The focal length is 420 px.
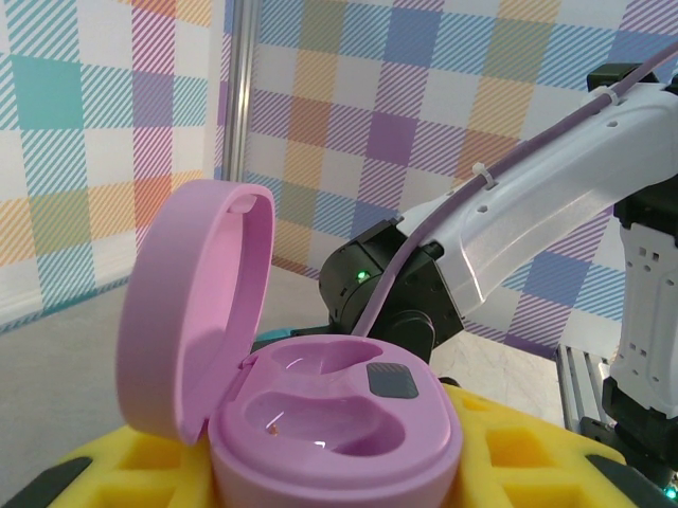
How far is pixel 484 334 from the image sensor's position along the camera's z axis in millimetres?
815

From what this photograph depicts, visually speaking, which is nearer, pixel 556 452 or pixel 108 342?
pixel 556 452

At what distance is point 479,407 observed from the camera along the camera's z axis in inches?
3.02

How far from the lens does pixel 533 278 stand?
0.751 meters

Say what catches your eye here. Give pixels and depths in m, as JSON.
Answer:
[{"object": "purple charging case", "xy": [339, 407], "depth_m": 0.070}]

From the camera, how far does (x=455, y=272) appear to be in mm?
231

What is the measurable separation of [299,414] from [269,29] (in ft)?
2.941

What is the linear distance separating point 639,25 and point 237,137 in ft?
2.346

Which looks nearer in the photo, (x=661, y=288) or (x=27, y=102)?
(x=661, y=288)

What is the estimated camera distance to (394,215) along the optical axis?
32.54 inches

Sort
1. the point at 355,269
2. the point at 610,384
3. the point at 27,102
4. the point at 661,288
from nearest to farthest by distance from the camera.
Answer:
the point at 355,269 → the point at 661,288 → the point at 610,384 → the point at 27,102

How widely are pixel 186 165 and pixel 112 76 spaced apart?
22.4cm

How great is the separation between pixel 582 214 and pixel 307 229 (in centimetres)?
69.9

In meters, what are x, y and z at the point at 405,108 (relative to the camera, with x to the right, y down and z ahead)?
(0.133, -0.270, 0.761)

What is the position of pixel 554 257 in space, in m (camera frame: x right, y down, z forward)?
(0.389, 0.004, 0.726)

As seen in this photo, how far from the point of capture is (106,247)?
0.693 m

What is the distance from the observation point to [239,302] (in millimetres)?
97

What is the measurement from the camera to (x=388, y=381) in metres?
0.077
